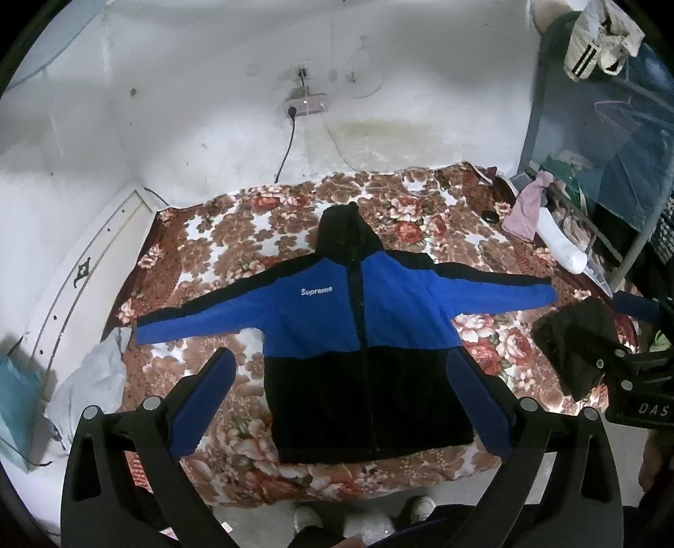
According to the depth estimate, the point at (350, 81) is 85.1 cm from the camera.
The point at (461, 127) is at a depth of 101.2 cm.
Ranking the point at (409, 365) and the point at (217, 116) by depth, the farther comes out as the point at (217, 116).
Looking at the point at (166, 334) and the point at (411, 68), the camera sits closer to the point at (166, 334).
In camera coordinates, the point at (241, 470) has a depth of 42.8 cm.
